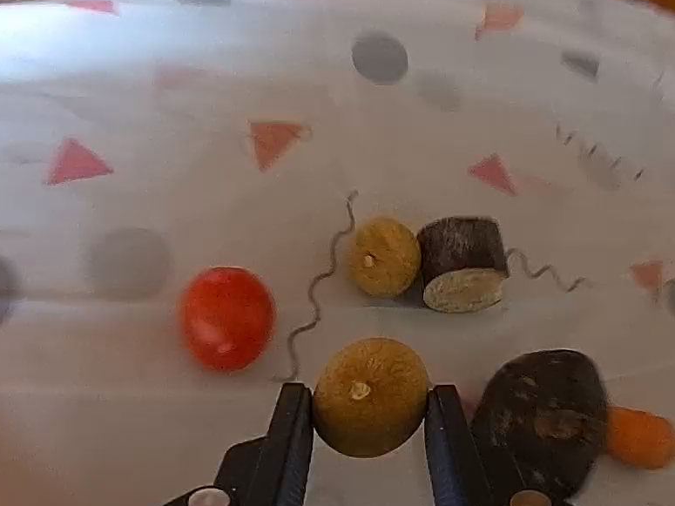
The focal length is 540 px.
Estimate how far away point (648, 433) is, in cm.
16.9
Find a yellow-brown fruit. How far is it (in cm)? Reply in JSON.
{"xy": [371, 407], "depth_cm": 11.0}
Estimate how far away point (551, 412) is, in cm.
15.5
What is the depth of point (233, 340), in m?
0.148
